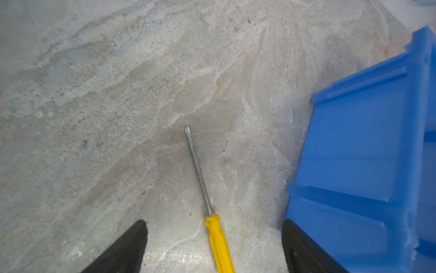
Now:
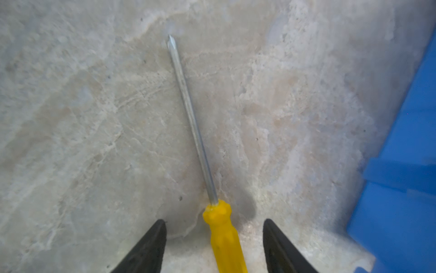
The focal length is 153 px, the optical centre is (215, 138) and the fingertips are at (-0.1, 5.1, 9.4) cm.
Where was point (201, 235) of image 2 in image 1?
[202, 237]
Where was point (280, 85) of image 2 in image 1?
[241, 147]
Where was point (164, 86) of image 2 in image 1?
[182, 150]
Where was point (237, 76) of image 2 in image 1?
[220, 143]
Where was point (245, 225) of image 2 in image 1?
[227, 228]
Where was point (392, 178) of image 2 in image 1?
[299, 193]
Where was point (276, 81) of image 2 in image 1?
[239, 145]
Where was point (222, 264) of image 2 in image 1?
[216, 251]
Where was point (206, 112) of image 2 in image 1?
[204, 163]
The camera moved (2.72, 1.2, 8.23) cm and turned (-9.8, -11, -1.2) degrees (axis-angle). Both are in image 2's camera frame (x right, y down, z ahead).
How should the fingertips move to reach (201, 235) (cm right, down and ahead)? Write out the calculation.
In image 1: (202, 237)
Lens distortion: small
Without the rotation = (202, 237) rotated by (9.8, 11, 1.2) degrees = (230, 203)
Shift in y = 203 - 235 = -32 px
Pixels from centre = 203 - 138 = 65 px
Depth = (focal length * move down - pixels from centre * move ahead) / shift = (153 * 1.2 - 65 * 8.23) / (-32) = (183.6 - 534.95) / (-32) = -351.35 / (-32) = 11.0 cm
Right of the camera: about -1.0 cm
Down from the camera: about 6.5 cm
Offset = (right, down, depth) - fingertips = (-1.0, 6.5, 11.0) - (-0.1, 5.1, 9.4) = (-0.9, 1.4, 1.6) cm
Between the fingers? no
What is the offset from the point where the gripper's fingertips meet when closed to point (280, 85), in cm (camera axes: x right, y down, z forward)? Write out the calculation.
In image 1: (241, 147)
Lens distortion: small, but non-square pixels can throw off triangulation
Estimated depth: about 10.2 cm
Right of the camera: about 4.4 cm
Down from the camera: about -3.3 cm
Offset = (right, down, depth) - fingertips = (4.4, -3.3, 10.2) - (-0.1, 5.1, 9.4) = (4.5, -8.4, 0.8) cm
Between the fingers? no
